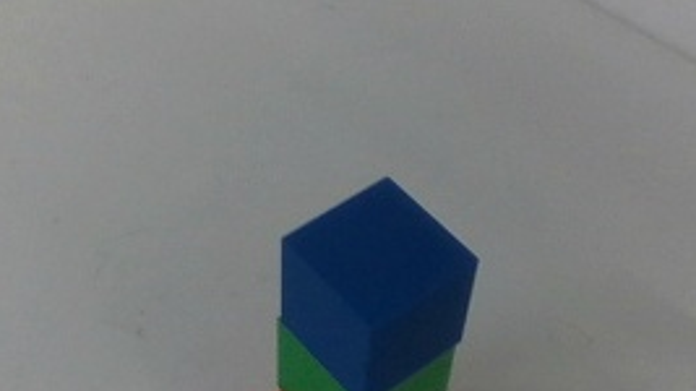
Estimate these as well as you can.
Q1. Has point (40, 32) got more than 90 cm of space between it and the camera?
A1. nope

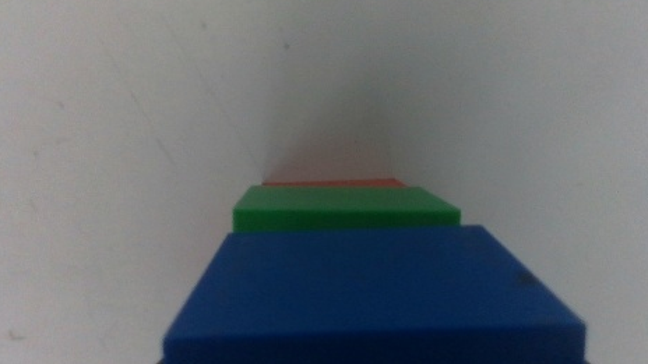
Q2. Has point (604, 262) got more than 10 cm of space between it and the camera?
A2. yep

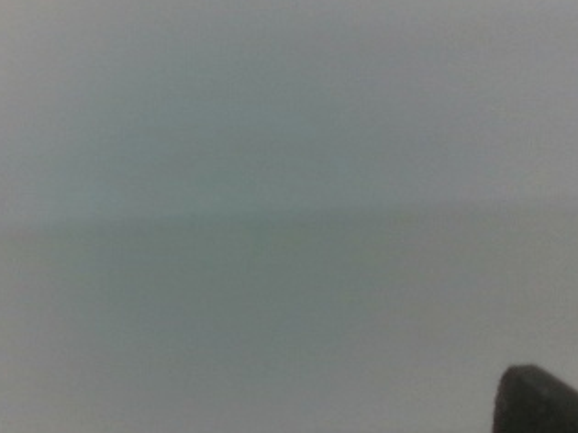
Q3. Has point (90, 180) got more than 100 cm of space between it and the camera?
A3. nope

